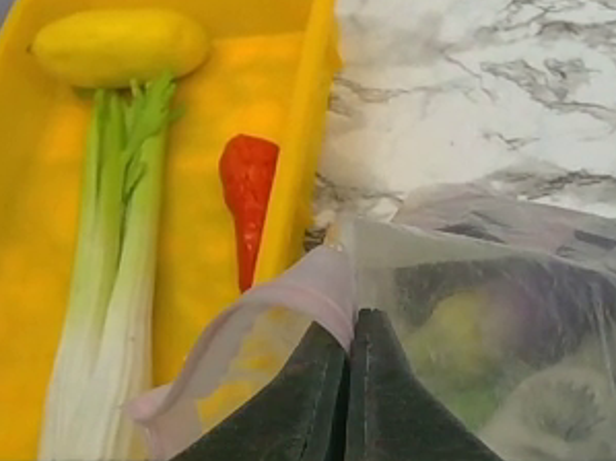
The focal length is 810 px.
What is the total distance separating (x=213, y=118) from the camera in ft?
1.85

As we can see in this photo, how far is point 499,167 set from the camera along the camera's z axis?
47.5 cm

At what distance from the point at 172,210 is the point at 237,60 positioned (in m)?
0.13

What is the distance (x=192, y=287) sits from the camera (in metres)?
0.49

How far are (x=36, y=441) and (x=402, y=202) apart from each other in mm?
251

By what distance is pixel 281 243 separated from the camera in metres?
0.42

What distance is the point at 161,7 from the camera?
589 millimetres

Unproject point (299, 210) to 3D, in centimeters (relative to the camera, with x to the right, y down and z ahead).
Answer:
(-0.4, -1.1, 46.3)

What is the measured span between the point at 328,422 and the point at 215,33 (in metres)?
0.54

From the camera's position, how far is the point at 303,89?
473mm

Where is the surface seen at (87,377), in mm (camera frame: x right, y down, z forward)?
(-114, 77, 437)

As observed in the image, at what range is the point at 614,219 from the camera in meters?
0.43

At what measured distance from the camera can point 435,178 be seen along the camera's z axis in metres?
0.49

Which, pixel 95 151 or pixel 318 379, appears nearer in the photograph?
pixel 318 379

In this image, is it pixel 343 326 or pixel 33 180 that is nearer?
pixel 343 326

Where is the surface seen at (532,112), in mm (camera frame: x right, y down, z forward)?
(139, -74, 491)

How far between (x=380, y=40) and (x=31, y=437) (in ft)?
1.10

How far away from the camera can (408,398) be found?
0.10m

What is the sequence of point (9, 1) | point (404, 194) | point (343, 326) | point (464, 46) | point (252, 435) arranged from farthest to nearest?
point (9, 1)
point (464, 46)
point (404, 194)
point (343, 326)
point (252, 435)

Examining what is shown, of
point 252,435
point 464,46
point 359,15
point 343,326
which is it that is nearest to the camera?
point 252,435

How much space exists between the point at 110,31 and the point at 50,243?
148mm

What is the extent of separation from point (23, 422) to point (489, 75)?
354 mm

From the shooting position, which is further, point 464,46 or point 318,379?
point 464,46
